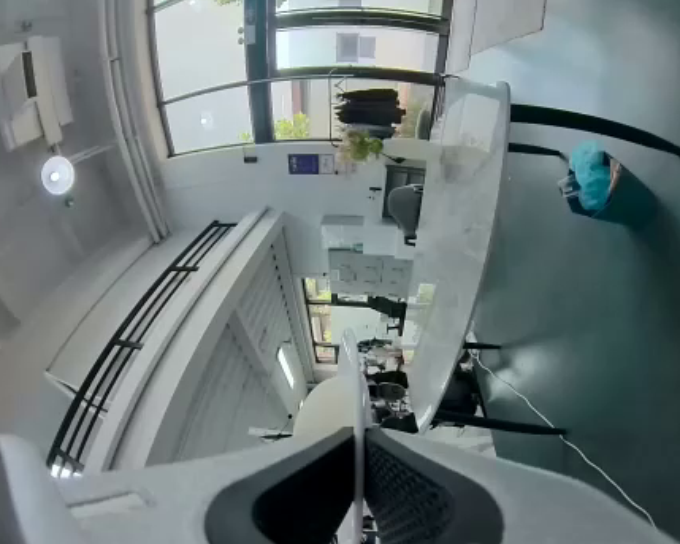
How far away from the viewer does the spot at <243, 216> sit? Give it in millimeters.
Approximately 4158 mm
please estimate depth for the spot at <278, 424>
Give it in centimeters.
Approximately 440.1 cm
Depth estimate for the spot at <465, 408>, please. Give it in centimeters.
Approximately 152.8 cm
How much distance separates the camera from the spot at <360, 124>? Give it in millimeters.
Approximately 2946 mm
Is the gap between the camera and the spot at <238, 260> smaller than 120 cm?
No
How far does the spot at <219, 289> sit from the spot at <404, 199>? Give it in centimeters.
Approximately 205.5 cm
